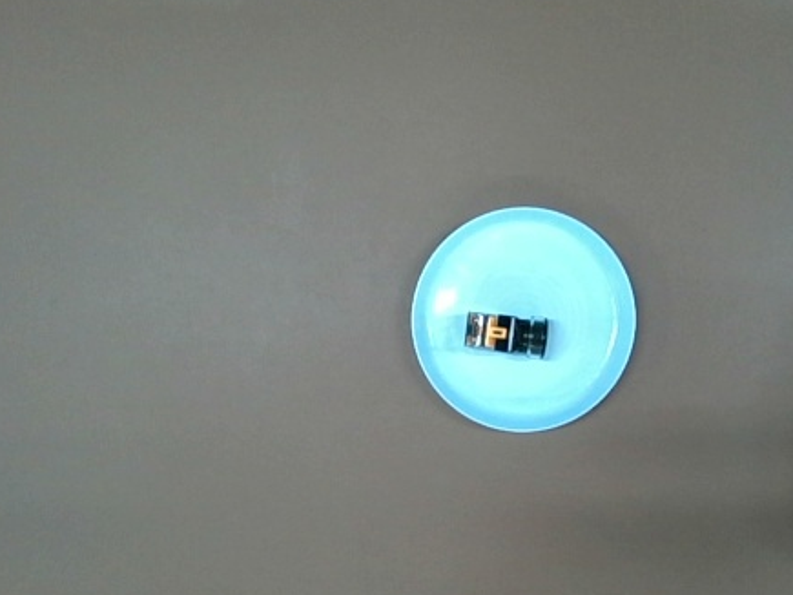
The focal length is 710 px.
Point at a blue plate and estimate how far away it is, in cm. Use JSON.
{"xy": [514, 261], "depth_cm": 59.8}
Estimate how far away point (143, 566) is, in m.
0.633
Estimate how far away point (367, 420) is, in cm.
61.7
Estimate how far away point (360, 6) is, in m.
0.592
